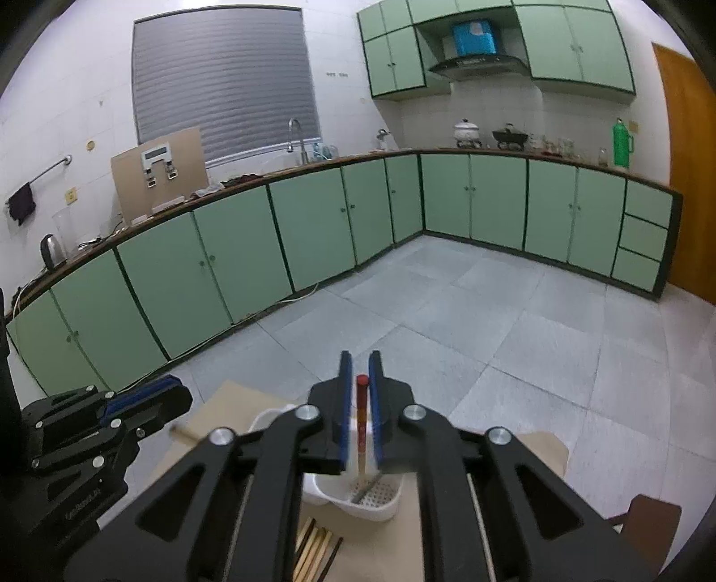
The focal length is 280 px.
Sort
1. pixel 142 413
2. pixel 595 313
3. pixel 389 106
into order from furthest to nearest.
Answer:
1. pixel 389 106
2. pixel 595 313
3. pixel 142 413

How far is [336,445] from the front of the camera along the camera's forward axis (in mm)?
67

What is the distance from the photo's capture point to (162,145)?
102.5 cm

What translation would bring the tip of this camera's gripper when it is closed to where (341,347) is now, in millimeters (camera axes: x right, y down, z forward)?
(-84, 217, 1141)

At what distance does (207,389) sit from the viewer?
1.096 m

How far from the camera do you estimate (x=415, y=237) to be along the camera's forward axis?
237.0 centimetres

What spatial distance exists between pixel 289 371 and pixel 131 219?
116.2 centimetres

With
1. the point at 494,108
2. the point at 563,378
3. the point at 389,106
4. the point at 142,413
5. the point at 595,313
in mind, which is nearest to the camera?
the point at 142,413

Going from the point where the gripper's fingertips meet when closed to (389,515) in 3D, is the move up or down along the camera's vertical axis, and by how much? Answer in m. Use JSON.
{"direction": "down", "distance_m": 0.197}

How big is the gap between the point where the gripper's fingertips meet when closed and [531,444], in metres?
0.314

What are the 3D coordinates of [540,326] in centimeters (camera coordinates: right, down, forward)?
(90.5, 16.5, 115.2)

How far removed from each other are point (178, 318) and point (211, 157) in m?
1.086

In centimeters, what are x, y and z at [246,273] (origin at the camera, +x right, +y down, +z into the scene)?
(-61.7, -11.0, 141.1)

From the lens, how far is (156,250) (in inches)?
40.69

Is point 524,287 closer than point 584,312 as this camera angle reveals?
No

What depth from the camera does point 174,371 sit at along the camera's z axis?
48.01 inches

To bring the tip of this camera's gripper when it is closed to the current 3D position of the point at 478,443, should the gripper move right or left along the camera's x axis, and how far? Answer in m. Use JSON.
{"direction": "right", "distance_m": 0.035}

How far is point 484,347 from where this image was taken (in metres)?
1.118

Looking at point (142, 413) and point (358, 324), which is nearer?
point (142, 413)

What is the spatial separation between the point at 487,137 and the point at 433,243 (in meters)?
1.118

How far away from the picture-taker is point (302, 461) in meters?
0.065

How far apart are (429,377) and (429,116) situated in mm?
2439

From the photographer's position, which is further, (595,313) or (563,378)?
(595,313)

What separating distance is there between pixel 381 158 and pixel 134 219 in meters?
1.643

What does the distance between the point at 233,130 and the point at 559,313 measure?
2.338 metres

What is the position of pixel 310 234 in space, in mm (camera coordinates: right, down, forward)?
(-291, -354, 1604)

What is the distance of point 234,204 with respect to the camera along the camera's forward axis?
124.7cm
